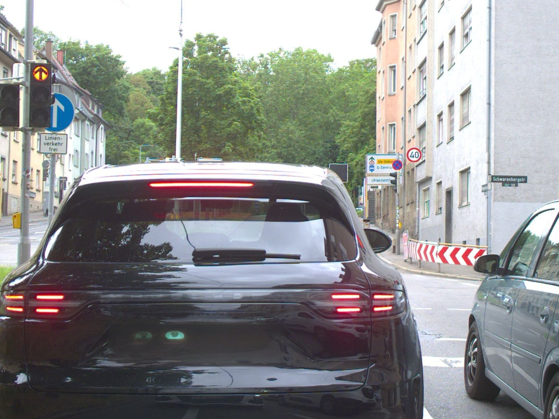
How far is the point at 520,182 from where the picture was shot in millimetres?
34399

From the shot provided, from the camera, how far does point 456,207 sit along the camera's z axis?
4602cm

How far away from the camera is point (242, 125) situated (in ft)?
198

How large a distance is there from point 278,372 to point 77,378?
82cm

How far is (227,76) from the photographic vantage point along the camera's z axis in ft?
202

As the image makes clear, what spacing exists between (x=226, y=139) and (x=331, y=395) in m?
58.5

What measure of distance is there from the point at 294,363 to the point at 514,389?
146 inches

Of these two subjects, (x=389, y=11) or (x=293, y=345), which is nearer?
(x=293, y=345)

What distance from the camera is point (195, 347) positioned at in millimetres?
4904

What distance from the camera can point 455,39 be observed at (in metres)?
47.0

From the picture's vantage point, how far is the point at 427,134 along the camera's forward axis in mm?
54022

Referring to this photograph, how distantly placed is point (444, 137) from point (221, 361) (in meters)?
45.9

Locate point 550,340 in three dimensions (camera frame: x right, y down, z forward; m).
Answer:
(1.44, 0.69, 6.52)

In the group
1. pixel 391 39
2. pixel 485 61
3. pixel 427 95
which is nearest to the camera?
pixel 485 61

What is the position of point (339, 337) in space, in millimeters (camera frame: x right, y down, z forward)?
(248, 528, 5118)

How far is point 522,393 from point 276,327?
3645mm

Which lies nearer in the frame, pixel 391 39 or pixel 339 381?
pixel 339 381

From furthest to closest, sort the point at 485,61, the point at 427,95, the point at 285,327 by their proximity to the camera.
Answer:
the point at 427,95, the point at 485,61, the point at 285,327

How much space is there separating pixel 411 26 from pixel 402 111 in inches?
180

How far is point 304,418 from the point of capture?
4.86 metres

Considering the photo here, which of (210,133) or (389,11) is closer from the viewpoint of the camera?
(210,133)

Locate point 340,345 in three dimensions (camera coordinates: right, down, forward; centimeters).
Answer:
(24, 54, 489)

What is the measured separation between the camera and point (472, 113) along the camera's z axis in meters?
43.0
